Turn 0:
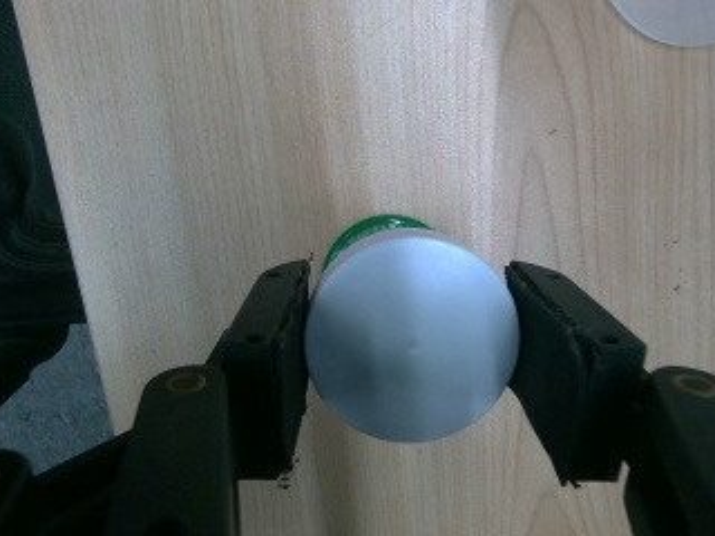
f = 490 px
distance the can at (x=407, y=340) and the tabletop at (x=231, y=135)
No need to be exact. 0.08 m
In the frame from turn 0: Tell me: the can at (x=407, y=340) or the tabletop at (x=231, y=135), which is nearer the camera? The can
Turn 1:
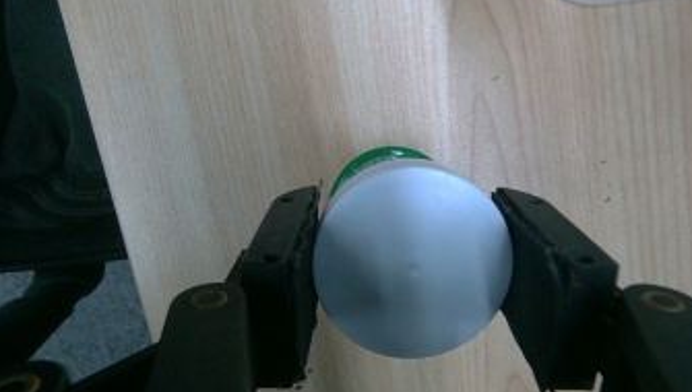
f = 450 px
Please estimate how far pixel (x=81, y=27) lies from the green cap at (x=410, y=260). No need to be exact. 0.14 m
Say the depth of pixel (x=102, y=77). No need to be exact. 0.15 m
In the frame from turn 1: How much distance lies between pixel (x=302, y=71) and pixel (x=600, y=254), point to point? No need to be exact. 0.11 m
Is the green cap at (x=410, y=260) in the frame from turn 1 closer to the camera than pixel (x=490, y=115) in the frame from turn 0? Yes
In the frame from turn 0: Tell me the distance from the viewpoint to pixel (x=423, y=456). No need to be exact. 0.15 m
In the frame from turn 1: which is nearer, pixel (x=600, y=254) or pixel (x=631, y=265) Pixel (x=600, y=254)
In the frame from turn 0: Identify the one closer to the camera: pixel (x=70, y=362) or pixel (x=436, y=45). Pixel (x=436, y=45)
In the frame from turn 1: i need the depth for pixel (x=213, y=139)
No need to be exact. 0.16 m
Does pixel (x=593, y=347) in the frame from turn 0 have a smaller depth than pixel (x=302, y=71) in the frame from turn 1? Yes
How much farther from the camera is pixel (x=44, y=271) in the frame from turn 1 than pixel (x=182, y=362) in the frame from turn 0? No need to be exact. 0.27 m
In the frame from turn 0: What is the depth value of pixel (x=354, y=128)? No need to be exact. 0.13 m
